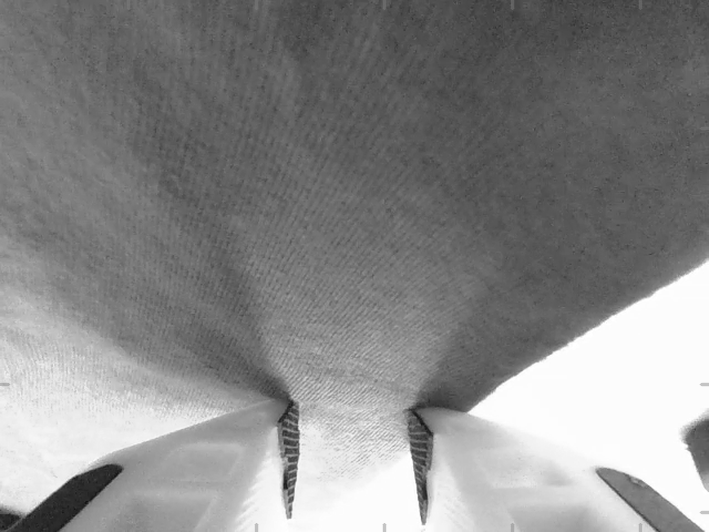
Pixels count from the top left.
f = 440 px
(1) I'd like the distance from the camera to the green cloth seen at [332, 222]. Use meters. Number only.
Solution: 0.065
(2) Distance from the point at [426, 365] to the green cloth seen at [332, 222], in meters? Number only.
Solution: 0.037
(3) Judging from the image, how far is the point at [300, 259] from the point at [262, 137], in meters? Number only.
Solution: 0.021
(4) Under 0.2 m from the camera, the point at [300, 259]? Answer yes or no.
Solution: Yes
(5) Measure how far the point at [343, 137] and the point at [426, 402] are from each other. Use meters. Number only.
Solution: 0.060
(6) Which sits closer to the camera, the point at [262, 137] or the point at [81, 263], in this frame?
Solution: point at [262, 137]
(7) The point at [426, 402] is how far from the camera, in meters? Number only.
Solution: 0.092
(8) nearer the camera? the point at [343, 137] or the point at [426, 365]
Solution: point at [343, 137]
